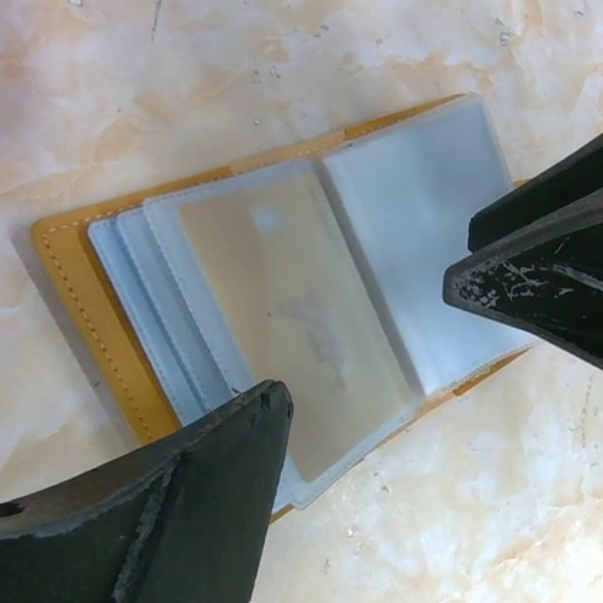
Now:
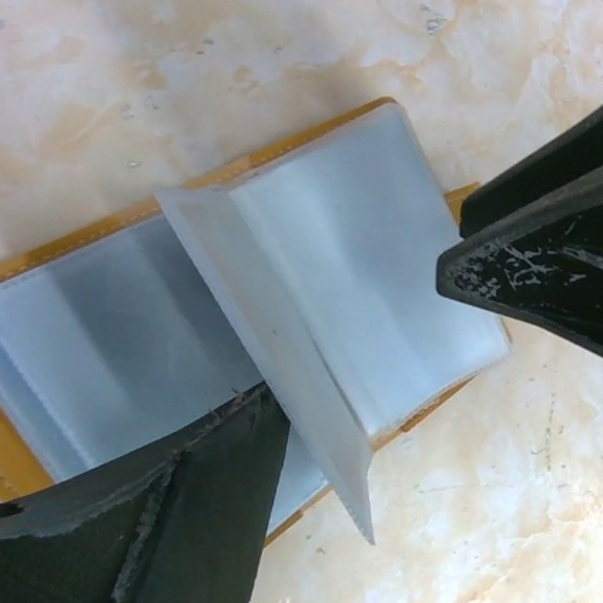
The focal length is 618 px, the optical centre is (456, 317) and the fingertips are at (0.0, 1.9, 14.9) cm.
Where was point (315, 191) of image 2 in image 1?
[403, 164]
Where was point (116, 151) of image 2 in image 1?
[244, 109]
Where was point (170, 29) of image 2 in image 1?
[295, 13]
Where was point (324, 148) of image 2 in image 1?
[407, 131]
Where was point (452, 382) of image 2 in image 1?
[500, 355]
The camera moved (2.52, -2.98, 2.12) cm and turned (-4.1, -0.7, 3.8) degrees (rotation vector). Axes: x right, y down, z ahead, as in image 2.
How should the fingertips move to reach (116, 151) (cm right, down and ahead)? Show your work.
Same point in image 1: (244, 109)
Lens distortion: small
With the camera's turn undone = (244, 109) rotated by (4.1, 0.7, -3.8) degrees = (232, 74)
Disparity in x = 232 - 116 = 116 px
Pixels from centre = 232 - 456 = -224 px
Depth = (focal length × move right - pixels from centre × move ahead) / disparity = (618 × 2.52 - (-224) × 2.12) / 116 = (1557.36 - (-474.88)) / 116 = 2032.24 / 116 = 17.5 cm
Right of the camera = (x - centre x) × depth / focal length = (116 - 456) × 17.5 / 618 = -9.6 cm
Down from the camera = (y - centre y) × depth / focal length = (151 - 317) × 17.5 / 618 = -4.7 cm
From the fingertips = (right, down, depth) - fingertips = (-9.6, -4.7, 17.5) - (0.0, 1.9, 14.9) = (-9.6, -6.6, 2.6) cm
Between the fingers? no
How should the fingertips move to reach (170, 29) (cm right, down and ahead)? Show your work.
Same point in image 1: (295, 13)
Lens distortion: small
With the camera's turn undone = (295, 13) rotated by (4.1, 0.7, -3.8) degrees = (275, -31)
Disparity in x = 275 - 170 = 105 px
Pixels from centre = 275 - 456 = -181 px
Depth = (focal length × move right - pixels from centre × move ahead) / disparity = (618 × 2.52 - (-181) × 2.12) / 105 = (1557.36 - (-383.72)) / 105 = 1941.08 / 105 = 18.5 cm
Right of the camera ≈ -8.7 cm
Down from the camera ≈ -8.8 cm
From the fingertips = (right, down, depth) - fingertips = (-8.7, -8.8, 18.5) - (0.0, 1.9, 14.9) = (-8.7, -10.7, 3.6) cm
Between the fingers? no
